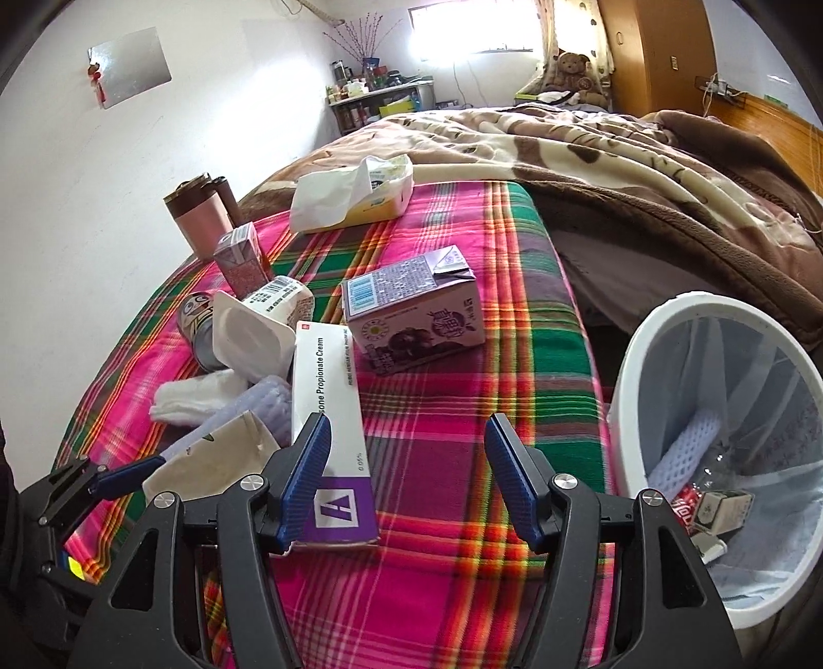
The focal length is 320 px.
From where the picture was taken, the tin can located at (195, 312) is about 21 cm away.
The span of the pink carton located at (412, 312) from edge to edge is 7 cm.
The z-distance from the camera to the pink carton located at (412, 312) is 16 cm.
